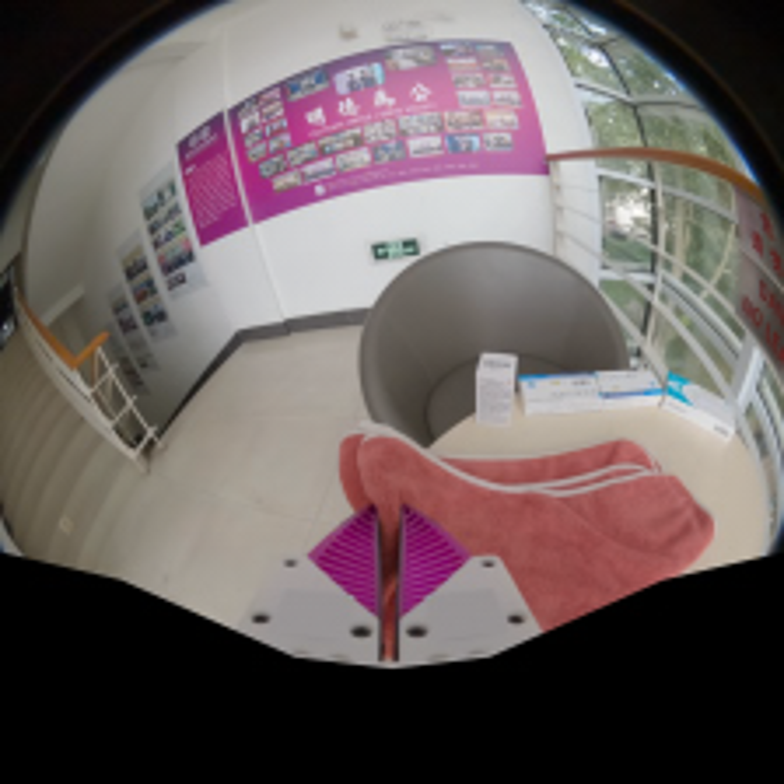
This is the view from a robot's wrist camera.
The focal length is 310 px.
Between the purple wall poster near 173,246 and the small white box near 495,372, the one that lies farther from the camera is the purple wall poster.
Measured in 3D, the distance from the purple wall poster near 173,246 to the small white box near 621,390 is 3.419 m.
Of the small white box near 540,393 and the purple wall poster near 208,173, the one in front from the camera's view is the small white box.
